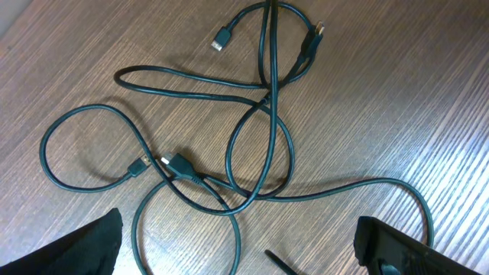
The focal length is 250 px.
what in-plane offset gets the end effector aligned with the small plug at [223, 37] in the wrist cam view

left: 0.024 m / up: 0.057 m

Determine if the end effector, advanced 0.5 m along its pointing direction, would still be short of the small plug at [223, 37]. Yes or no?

no

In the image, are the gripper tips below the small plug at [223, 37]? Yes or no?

yes

